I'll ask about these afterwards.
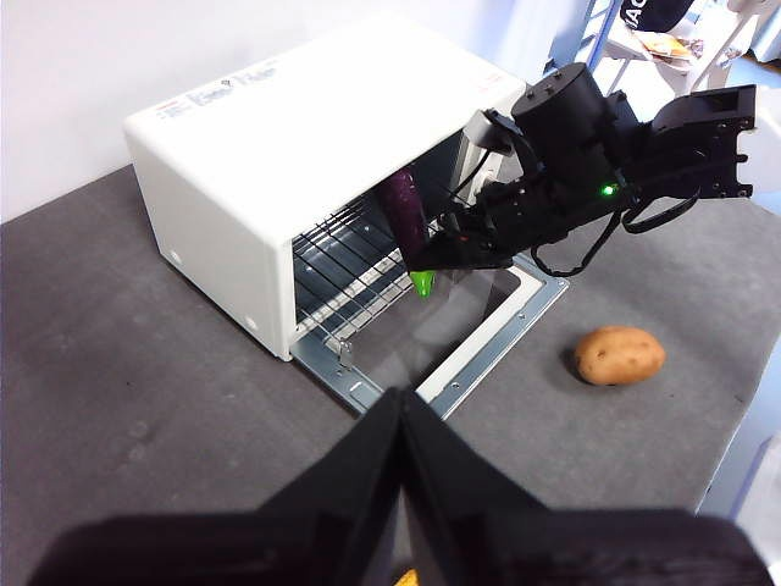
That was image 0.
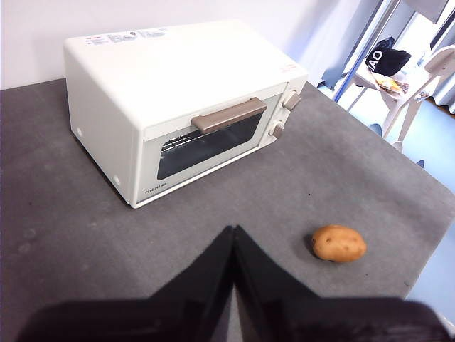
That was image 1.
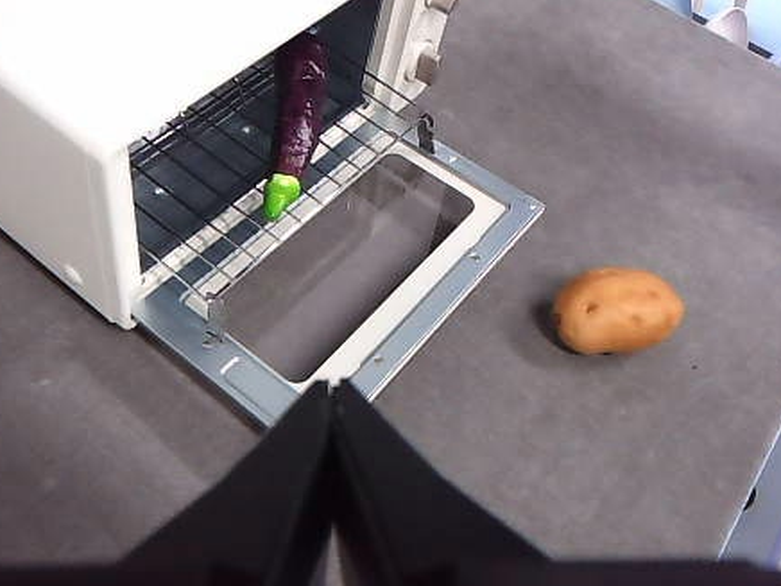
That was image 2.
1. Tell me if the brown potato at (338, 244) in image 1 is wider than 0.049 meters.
Yes
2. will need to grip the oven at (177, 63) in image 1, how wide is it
The oven at (177, 63) in image 1: about 0.270 meters.
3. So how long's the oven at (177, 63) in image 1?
It's about 0.410 meters long.
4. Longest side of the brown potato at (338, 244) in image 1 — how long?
Roughly 0.095 meters.
